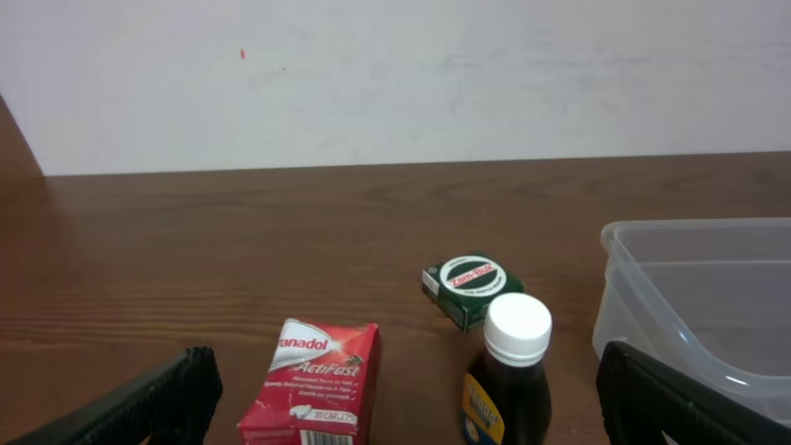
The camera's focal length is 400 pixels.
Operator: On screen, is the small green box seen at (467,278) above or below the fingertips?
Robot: above
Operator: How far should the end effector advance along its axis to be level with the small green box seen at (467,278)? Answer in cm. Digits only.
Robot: 21.8
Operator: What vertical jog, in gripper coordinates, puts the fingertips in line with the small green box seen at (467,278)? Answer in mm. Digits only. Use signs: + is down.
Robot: 122
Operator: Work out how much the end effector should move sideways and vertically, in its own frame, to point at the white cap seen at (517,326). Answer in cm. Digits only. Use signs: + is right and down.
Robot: (5.4, 5.0)
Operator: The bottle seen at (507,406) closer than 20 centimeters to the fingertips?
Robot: yes
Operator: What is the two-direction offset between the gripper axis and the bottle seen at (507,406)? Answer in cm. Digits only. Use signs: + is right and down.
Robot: (5.4, 9.6)
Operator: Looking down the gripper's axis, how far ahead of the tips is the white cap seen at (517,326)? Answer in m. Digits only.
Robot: 0.072
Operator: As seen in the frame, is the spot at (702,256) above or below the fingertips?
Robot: above
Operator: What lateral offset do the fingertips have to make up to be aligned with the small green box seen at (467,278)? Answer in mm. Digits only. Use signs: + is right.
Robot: 59
